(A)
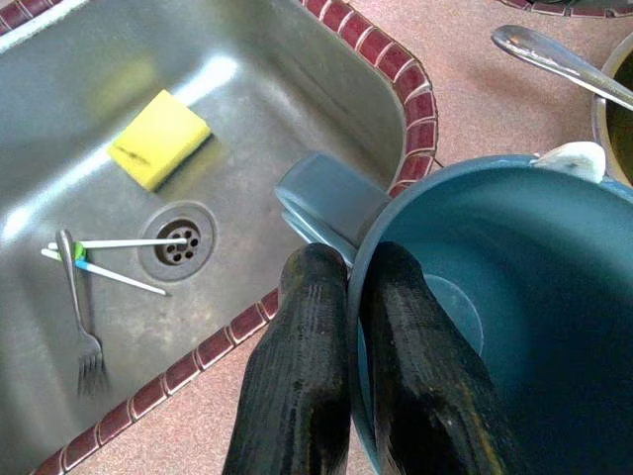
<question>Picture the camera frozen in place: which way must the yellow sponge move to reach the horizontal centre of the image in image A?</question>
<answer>right</answer>
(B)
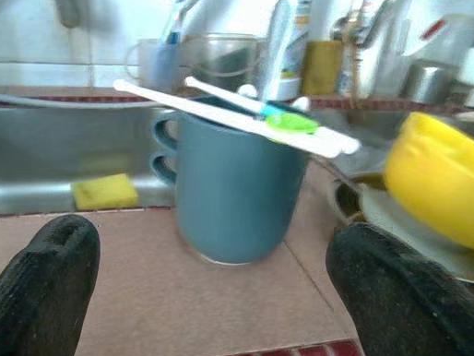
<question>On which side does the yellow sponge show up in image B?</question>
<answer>left</answer>
